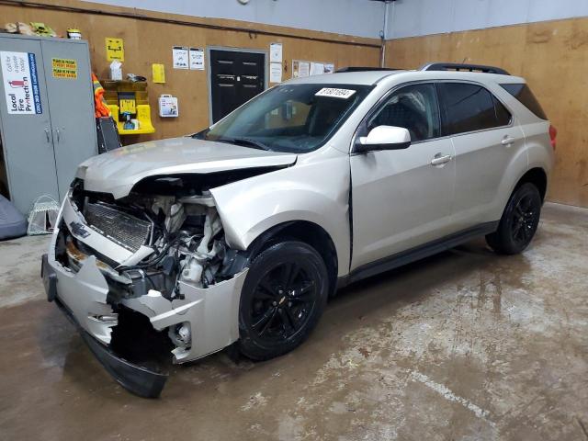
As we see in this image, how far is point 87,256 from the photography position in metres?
2.21

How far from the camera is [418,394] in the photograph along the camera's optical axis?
7.14ft

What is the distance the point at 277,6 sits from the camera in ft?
21.1

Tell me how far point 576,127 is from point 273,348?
17.6 feet

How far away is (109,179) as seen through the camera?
213 cm

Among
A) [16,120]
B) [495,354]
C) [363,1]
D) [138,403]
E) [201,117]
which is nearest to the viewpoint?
[138,403]

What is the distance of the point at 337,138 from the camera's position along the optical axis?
8.22ft

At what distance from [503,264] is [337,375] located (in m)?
2.23

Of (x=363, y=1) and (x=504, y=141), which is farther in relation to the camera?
(x=363, y=1)

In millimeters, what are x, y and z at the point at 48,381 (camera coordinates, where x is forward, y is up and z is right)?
(2238, -807, -1229)

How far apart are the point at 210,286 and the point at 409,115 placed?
1716 millimetres

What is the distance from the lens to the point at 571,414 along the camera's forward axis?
2051mm

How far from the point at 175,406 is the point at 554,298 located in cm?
269

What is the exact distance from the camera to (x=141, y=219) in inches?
88.2

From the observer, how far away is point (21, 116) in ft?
15.0

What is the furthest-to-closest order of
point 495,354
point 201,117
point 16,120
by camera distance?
point 201,117, point 16,120, point 495,354

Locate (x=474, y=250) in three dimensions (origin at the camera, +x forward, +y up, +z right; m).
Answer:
(4.18, -0.28, 1.69)

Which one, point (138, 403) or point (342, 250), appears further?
point (342, 250)

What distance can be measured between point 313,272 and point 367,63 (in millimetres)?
6318

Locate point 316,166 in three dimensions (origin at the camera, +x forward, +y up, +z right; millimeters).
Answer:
(2387, 287, 120)

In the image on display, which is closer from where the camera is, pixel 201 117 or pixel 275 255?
pixel 275 255

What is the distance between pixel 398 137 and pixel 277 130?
842mm

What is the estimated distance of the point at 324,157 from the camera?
7.97ft
